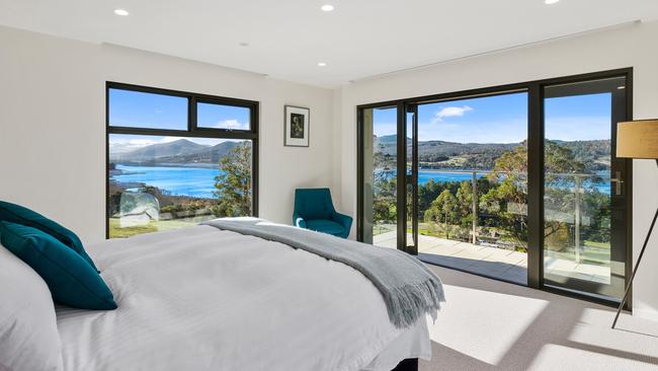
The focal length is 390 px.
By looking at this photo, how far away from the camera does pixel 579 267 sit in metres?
3.58

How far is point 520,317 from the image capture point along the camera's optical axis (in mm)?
3041

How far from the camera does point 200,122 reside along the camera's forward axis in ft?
14.7

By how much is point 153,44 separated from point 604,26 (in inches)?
153

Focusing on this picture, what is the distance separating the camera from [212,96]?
4.46 meters

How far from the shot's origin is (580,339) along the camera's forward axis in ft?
8.77

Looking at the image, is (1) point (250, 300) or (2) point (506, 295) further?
(2) point (506, 295)

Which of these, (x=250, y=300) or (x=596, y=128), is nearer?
(x=250, y=300)

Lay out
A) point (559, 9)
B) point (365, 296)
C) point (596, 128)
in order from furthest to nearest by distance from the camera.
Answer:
point (596, 128)
point (559, 9)
point (365, 296)

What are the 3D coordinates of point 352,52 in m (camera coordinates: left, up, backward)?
(-0.24, 1.33, -3.86)

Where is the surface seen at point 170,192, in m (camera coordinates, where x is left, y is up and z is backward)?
(1.79, -0.07, -4.36)

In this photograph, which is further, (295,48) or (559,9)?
(295,48)

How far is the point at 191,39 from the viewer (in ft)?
11.3

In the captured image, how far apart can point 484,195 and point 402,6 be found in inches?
112

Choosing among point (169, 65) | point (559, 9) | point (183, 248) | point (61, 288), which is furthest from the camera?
point (169, 65)

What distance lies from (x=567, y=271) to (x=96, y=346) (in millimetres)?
3871

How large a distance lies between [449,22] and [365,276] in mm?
2229

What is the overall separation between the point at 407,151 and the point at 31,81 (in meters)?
3.89

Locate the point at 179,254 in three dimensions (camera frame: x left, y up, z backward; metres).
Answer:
(0.82, -0.38, -2.13)

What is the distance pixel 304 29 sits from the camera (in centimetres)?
323

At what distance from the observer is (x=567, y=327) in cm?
286

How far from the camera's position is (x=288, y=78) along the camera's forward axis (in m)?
4.98

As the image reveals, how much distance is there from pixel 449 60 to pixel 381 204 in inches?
79.8
